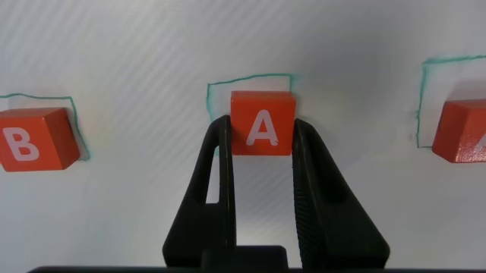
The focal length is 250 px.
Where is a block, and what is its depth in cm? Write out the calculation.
Location: (38, 142)
Endpoints: (38, 109), (40, 170)
Apparent span = sqrt((40 - 38)^2 + (170 - 109)^2) = 61 px
Real span ≈ 3.1 cm
Distance = focal length * real span / apparent span = 250 * 3.1 / 61 = 12.7 cm
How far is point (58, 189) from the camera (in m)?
0.145
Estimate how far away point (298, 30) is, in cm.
11.2
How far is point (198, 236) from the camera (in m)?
0.072
